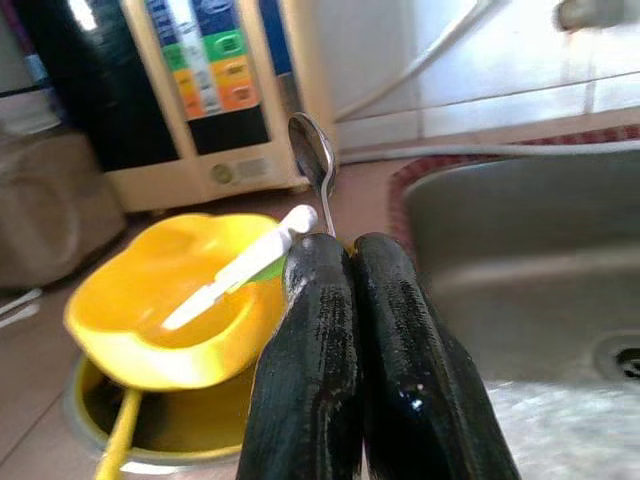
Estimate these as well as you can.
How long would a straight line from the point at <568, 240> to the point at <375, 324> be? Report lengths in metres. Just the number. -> 0.461
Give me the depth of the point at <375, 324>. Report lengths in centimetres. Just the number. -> 6.7
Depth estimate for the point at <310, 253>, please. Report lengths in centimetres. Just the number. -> 8.7
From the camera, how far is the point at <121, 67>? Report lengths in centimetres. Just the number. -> 33.1
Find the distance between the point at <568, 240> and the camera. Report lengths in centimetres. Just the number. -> 44.6
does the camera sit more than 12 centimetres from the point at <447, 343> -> No.
